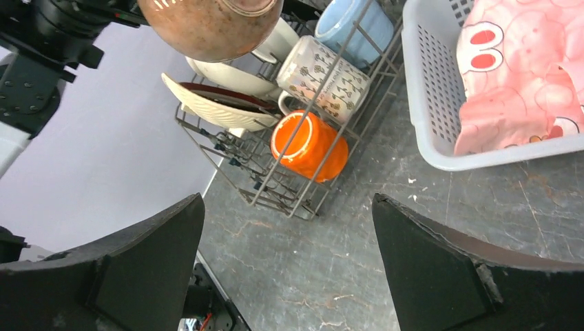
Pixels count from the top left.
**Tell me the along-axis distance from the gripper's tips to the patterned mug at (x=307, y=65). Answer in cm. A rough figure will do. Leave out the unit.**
29

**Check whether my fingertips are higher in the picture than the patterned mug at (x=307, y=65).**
no

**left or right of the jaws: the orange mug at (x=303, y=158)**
right

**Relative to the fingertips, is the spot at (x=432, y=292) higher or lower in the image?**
lower

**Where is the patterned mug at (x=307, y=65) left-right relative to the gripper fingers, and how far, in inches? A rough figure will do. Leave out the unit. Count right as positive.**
+1

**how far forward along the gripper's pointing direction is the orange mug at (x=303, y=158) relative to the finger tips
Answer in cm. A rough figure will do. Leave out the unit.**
18

